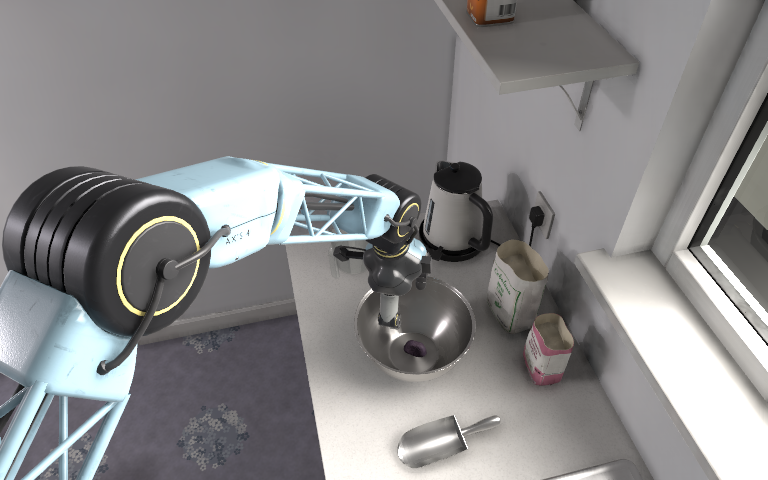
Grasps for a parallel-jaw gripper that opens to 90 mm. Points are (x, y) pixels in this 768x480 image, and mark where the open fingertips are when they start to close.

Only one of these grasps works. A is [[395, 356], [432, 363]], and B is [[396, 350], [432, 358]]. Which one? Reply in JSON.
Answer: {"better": "B", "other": "slips"}

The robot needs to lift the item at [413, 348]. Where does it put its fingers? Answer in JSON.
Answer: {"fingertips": [[396, 350], [434, 354]]}

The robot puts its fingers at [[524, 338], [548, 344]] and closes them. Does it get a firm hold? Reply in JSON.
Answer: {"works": true}

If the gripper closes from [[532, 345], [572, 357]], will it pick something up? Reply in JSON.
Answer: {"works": false, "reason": "blocked"}

